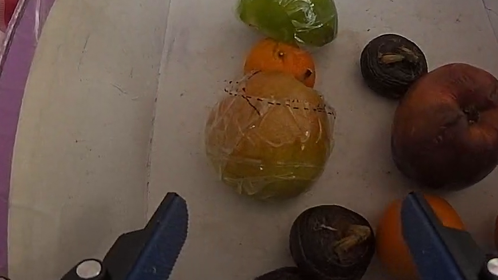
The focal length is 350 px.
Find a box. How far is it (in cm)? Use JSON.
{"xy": [11, 52], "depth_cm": 8.1}
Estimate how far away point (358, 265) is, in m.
0.15
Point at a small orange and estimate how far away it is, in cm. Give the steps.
Position in the image: (280, 61)
Opposite edges: (247, 54), (315, 67)
Apparent size = sqrt((315 - 247)**2 + (67 - 54)**2) = 69 px
Real size ~ 3.6 cm
Depth = focal length * real size / apparent size = 350 * 3.6 / 69 = 18.3 cm
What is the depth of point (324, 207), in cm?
16.2
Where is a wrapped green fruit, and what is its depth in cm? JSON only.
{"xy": [288, 7], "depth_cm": 17.6}
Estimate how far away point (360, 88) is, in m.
0.21
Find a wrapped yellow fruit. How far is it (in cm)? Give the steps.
Position in the image: (268, 135)
Opposite edges: (232, 188), (306, 85)
Apparent size = sqrt((306 - 232)**2 + (188 - 85)**2) = 127 px
Real size ~ 5.9 cm
Depth = focal length * real size / apparent size = 350 * 5.9 / 127 = 16.3 cm
